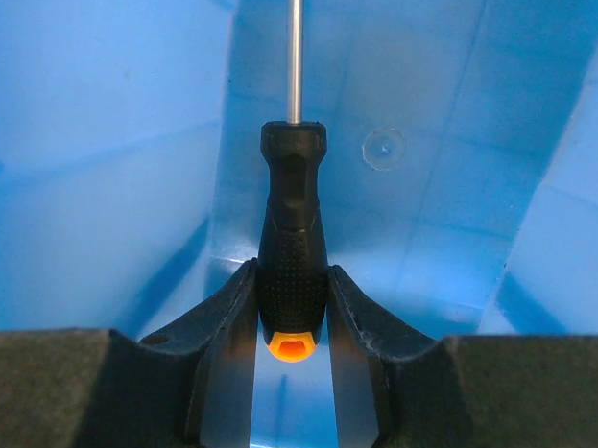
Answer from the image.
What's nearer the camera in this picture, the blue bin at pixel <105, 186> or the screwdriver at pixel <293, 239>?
the screwdriver
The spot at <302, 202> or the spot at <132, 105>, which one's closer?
the spot at <302, 202>
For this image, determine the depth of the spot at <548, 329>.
0.130 m
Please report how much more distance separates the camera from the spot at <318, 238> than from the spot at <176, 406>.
0.075 m
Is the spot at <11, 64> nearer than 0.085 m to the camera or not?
no
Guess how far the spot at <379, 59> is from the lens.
0.135 m
